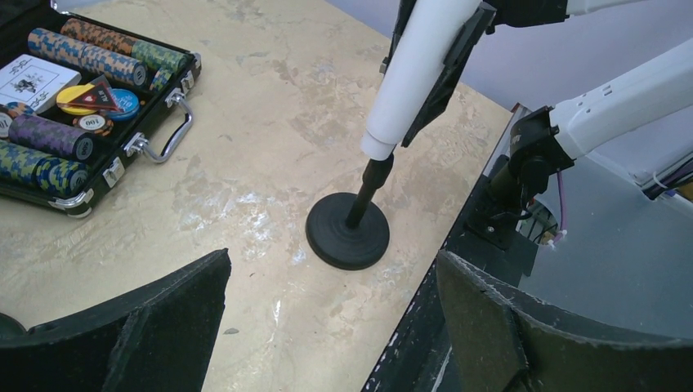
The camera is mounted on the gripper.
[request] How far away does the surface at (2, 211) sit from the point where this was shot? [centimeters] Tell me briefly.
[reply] In this image, the depth of the surface at (2, 211) is roughly 36.3 cm.
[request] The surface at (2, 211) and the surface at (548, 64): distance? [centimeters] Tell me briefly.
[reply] The distance of the surface at (2, 211) from the surface at (548, 64) is about 85.5 cm.
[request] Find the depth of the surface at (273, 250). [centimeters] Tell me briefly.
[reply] The distance between the lens and the surface at (273, 250) is 41.9 cm.
